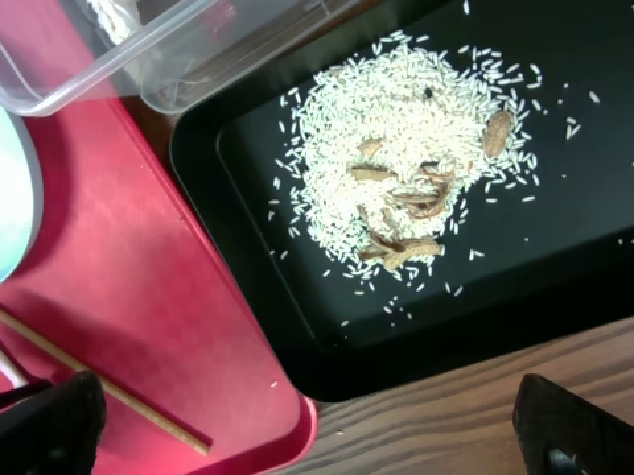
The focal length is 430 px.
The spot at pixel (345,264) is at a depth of 26.7 cm.
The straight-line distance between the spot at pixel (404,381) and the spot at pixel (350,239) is 8.9 cm.
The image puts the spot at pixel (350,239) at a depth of 26.1 cm.
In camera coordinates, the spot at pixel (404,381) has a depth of 24.9 cm.
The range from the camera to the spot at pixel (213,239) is 23.7 cm.
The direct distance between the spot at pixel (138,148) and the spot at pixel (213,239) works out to 8.7 cm.
